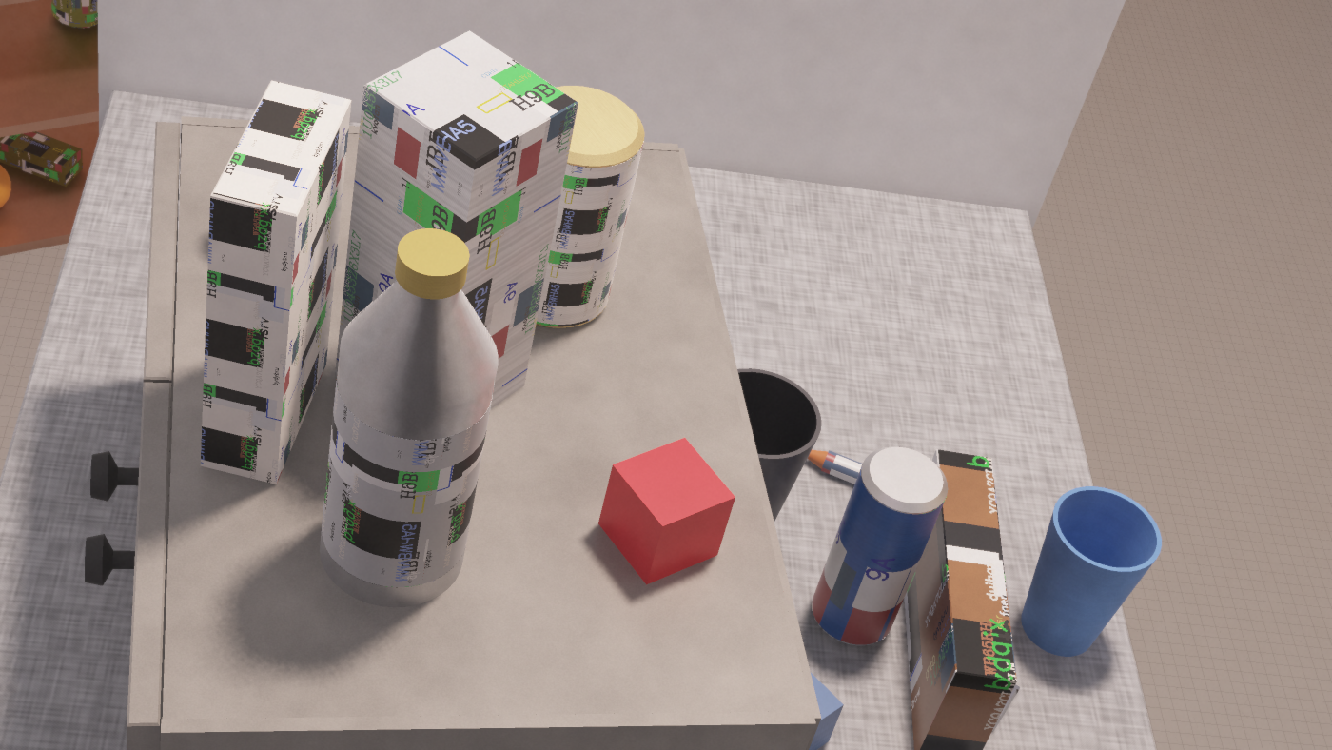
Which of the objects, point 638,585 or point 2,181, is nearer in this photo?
point 638,585

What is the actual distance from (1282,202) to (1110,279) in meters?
0.412

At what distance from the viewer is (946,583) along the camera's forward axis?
120.1 cm

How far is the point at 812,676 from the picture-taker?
1194mm

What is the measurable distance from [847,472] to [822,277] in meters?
0.212

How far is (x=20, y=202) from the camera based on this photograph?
2.625 m

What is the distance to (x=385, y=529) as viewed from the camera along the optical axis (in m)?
0.910

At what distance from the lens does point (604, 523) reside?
3.295 ft

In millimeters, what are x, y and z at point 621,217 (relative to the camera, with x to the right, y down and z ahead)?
(-23, -84, 1067)

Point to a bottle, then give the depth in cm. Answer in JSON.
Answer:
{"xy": [408, 430], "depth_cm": 86.5}

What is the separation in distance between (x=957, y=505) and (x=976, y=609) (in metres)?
0.082

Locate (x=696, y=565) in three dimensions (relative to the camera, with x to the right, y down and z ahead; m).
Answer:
(0.015, 0.095, 1.002)

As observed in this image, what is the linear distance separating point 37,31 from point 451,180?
6.047 feet

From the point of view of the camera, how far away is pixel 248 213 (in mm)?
873

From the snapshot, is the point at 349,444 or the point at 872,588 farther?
the point at 872,588

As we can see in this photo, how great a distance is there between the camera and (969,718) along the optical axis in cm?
117.8

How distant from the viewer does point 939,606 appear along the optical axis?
47.58 inches

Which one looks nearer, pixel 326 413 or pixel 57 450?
pixel 326 413
